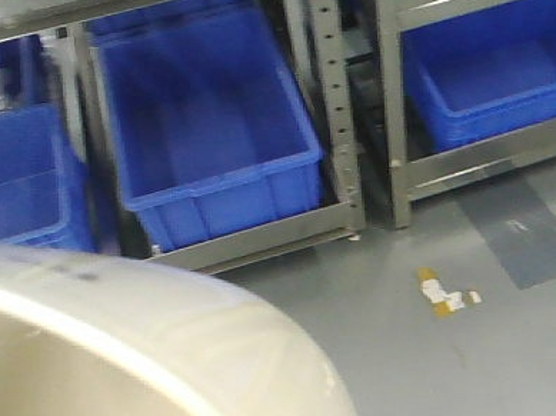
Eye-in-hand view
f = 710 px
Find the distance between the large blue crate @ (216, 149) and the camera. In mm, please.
Approximately 1446 millimetres.
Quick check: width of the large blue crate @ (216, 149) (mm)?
About 353 millimetres across.
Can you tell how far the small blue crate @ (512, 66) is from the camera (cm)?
About 159.7 centimetres from the camera.
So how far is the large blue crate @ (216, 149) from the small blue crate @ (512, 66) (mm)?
About 685 millimetres, straight-line.
